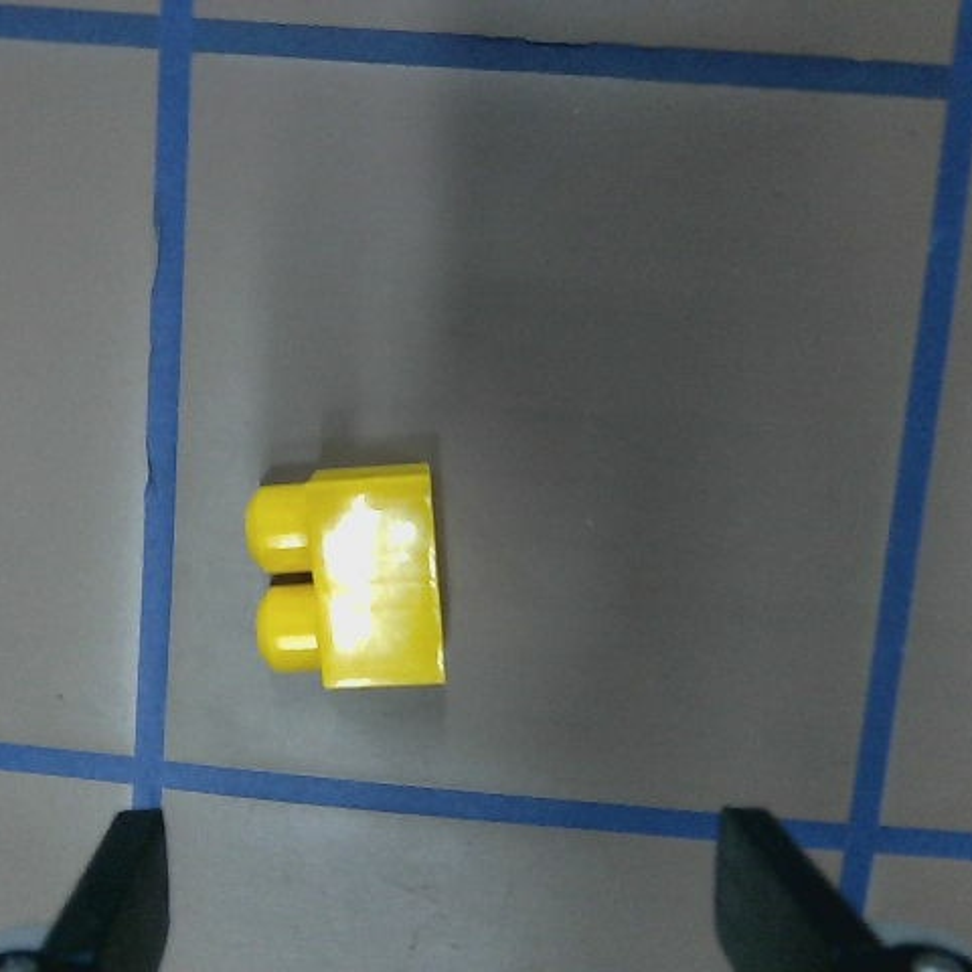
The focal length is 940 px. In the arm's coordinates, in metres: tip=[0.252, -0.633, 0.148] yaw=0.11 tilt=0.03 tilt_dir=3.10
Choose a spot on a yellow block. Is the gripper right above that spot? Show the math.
Yellow block: at (359, 618)
Spot straight below the gripper: (433, 641)
Offset right in the picture ≈ -0.021 m
Offset up in the picture ≈ 0.006 m
Picture right, in the arm's axes = (cos(yaw), sin(yaw)) = (cos(0.11), sin(0.11)) = (0.994, 0.110)
Picture up, in the arm's axes = (-sin(yaw), cos(yaw)) = (-0.110, 0.994)
Move = offset right × picture right + offset up × picture up = -0.021 × (0.994, 0.110) + 0.006 × (-0.110, 0.994) = (-0.022, 0.004) m
Goal = tip + move = (0.252, -0.633) + (-0.022, 0.004) = (0.230, -0.629) m
Length of the move = √((-0.022)² + 0.004²) = 0.022 m
Lined up (within 0.02 m)? 0.022 ≥ 0.02, so no
